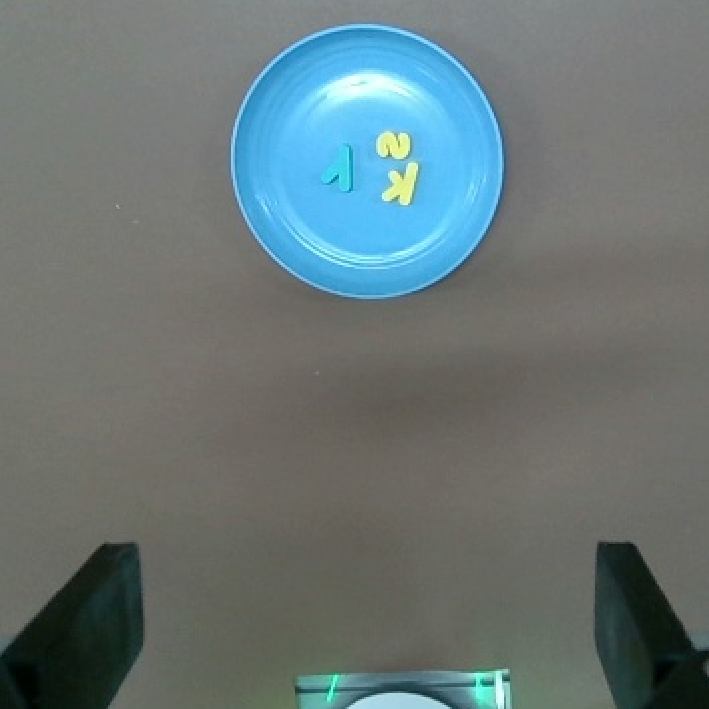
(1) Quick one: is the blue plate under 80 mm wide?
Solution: No
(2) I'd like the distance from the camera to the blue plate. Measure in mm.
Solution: 573 mm
